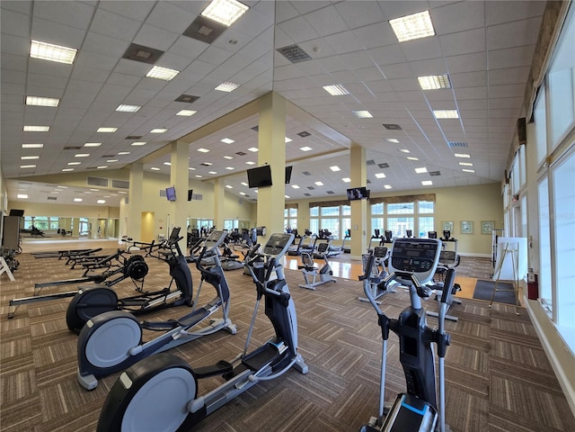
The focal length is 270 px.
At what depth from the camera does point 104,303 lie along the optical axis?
3.14 metres

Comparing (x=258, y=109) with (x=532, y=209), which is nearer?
(x=532, y=209)

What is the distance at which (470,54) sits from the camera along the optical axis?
357cm

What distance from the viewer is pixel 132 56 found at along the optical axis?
399 cm

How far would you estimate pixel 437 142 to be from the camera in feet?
24.5

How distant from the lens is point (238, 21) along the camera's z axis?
3.69 meters

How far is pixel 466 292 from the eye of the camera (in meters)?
5.35

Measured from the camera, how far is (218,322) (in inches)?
125

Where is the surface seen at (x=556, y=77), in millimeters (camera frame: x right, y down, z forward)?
(2924, -1499, 2881)

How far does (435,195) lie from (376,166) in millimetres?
4377

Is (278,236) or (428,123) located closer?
(278,236)

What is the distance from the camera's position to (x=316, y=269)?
5523mm

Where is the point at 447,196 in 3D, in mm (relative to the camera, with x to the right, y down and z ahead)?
(8370, -1008, 13836)

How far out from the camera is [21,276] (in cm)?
612

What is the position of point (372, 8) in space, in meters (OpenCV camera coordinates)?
(1.02, -2.48, 3.17)

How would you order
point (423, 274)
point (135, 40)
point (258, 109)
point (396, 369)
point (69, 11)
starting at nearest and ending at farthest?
point (423, 274)
point (396, 369)
point (69, 11)
point (135, 40)
point (258, 109)

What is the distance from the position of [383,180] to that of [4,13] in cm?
1397

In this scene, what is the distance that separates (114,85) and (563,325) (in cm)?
716

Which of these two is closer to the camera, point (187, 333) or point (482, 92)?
point (187, 333)

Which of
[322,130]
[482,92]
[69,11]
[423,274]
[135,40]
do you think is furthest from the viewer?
[322,130]

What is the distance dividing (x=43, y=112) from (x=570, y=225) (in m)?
8.66

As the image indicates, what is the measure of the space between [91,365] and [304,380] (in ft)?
5.76

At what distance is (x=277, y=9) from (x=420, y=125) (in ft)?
14.5
